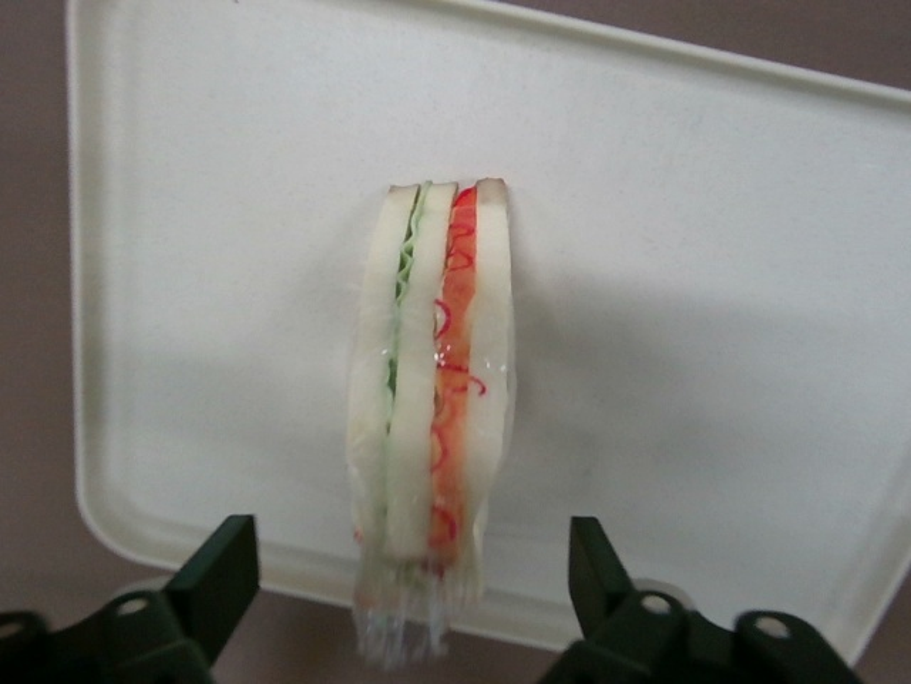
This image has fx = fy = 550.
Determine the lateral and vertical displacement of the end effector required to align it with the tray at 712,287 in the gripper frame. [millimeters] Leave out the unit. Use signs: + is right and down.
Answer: 114, -67
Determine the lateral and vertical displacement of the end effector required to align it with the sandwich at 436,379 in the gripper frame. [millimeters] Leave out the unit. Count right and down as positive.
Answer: 6, -44
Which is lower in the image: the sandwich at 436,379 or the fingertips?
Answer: the fingertips
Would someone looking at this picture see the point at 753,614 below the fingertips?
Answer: yes
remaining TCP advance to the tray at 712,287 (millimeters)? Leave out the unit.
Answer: 68
